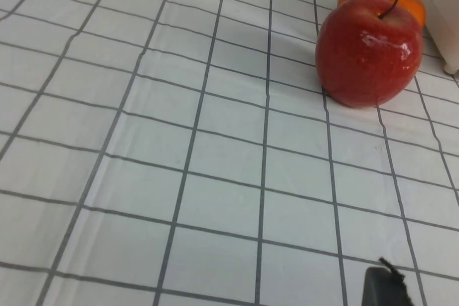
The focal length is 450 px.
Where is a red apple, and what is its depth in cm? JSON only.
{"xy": [368, 45], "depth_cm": 31.7}
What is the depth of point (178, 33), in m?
0.370
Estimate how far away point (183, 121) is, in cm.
29.4
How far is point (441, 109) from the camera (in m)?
0.410
